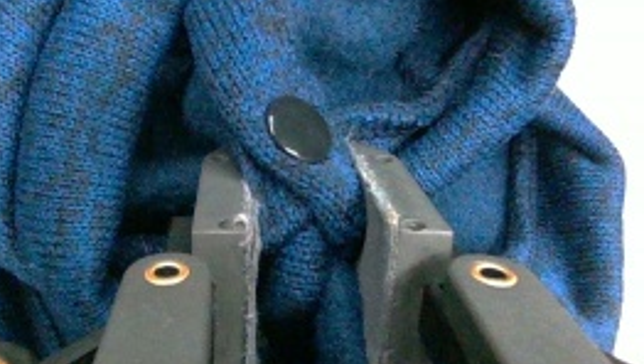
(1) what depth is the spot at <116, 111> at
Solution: roughly 8.2 centimeters
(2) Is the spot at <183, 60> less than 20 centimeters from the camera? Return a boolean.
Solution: true
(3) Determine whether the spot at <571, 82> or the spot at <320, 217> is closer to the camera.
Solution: the spot at <320, 217>
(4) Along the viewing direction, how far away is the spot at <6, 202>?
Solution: roughly 8.0 centimeters
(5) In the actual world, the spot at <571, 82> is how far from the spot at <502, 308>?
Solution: roughly 41.2 centimeters
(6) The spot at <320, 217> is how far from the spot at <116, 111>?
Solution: roughly 3.8 centimeters
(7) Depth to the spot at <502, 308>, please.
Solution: roughly 6.9 centimeters
